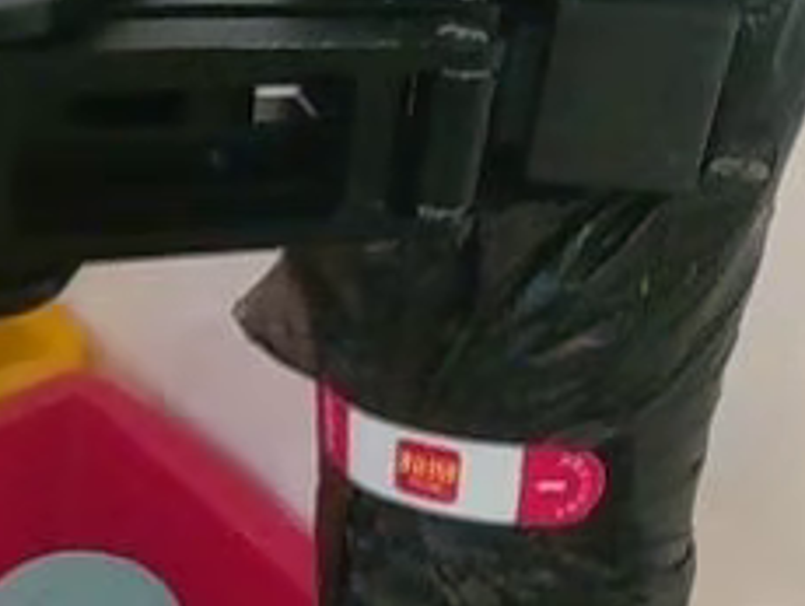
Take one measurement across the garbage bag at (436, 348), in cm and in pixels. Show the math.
Actual span ≈ 5.2 cm
Opposite edges: (244, 327), (721, 381)
Span in pixels = sqrt((721 - 244)^2 + (381 - 327)^2) = 480 px
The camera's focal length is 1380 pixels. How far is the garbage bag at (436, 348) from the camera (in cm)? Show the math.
Depth = focal length * actual span / span in pixels = 1380 * 5.2 / 480 = 14.9 cm
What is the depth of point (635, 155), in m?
0.127
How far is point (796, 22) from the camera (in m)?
0.127
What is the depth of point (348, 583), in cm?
16.1
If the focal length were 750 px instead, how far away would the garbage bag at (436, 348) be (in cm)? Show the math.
Depth = focal length * actual span / span in pixels = 750 * 5.2 / 480 = 8.1 cm
